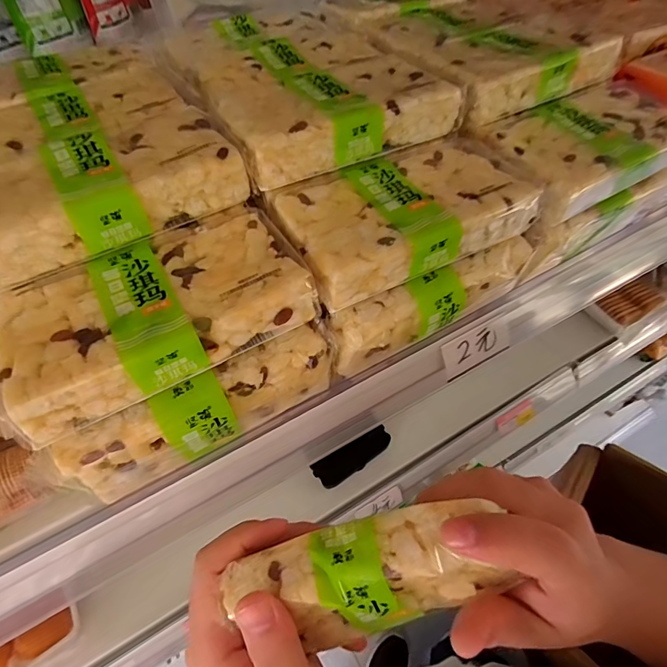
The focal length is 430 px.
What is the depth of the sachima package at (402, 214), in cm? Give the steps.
Endpoints: (314, 279), (536, 187)
True size: about 15.5 cm
Size in pixels = sqrt((536 - 314)^2 + (279 - 187)^2) = 240 px
Distance from the camera = focal length * true size / size in pixels = 430 * 15.5 / 240 = 27.8 cm
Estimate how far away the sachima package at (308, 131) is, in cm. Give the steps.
Endpoints: (244, 154), (456, 87)
True size: about 15.7 cm
Size in pixels = sqrt((456 - 244)^2 + (154 - 87)^2) = 222 px
Distance from the camera = focal length * true size / size in pixels = 430 * 15.7 / 222 = 30.4 cm
